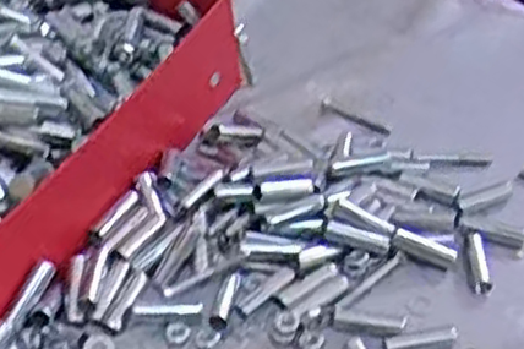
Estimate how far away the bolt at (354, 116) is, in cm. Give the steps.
Endpoints: (320, 102), (389, 135)
Physical size ~ 5.5 cm
Size in the image = sqrt((389 - 320)**2 + (135 - 102)**2) = 76 px
Focal length ~ 860 px
Distance = focal length * physical size / size in the image = 860 * 5.5 / 76 = 62.2 cm
